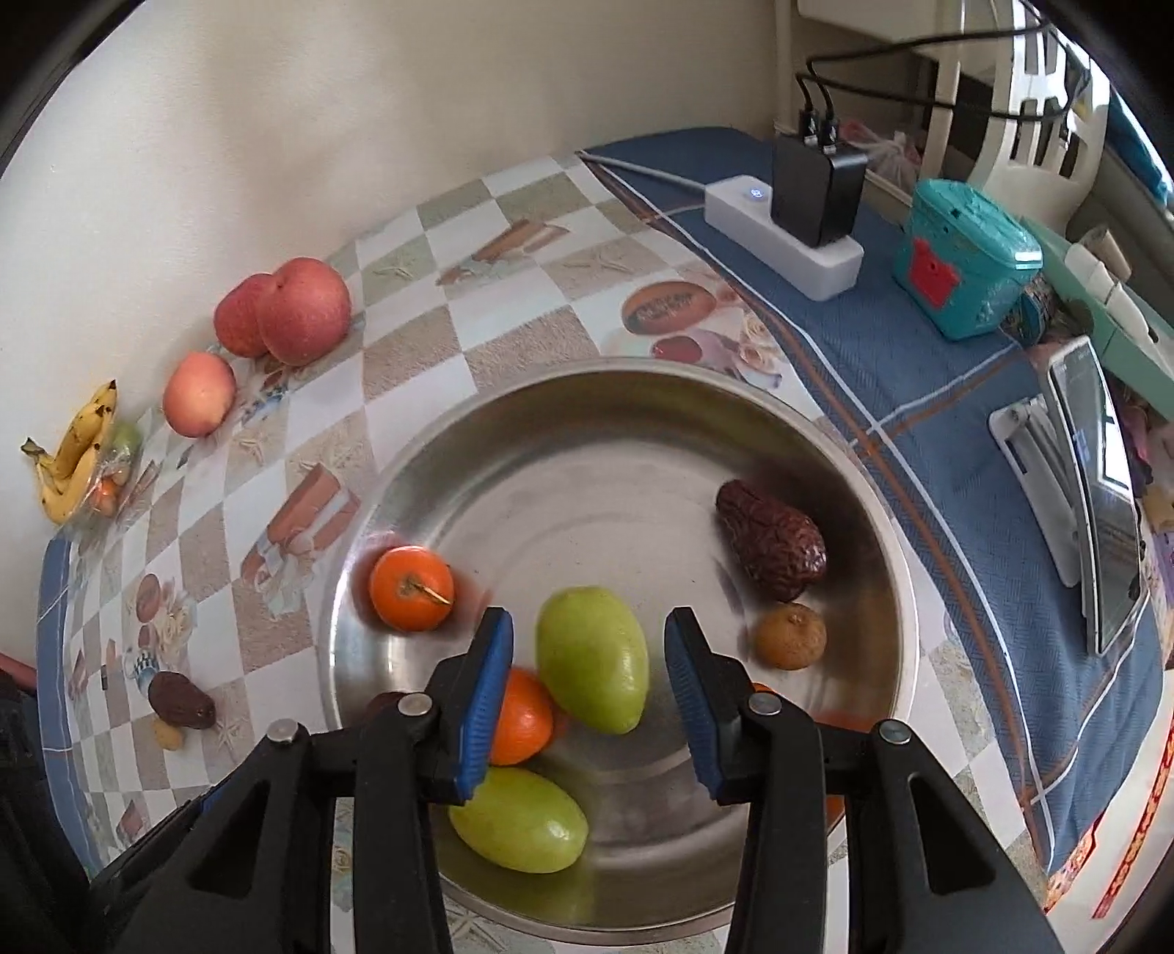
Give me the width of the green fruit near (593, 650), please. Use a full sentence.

The width of the green fruit near (593, 650) is 36 millimetres.

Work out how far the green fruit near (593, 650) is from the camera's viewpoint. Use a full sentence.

The green fruit near (593, 650) lies at roughly 132 millimetres from the camera.

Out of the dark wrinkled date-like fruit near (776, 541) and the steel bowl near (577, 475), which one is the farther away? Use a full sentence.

Of the dark wrinkled date-like fruit near (776, 541) and the steel bowl near (577, 475), the camera is farther from the steel bowl.

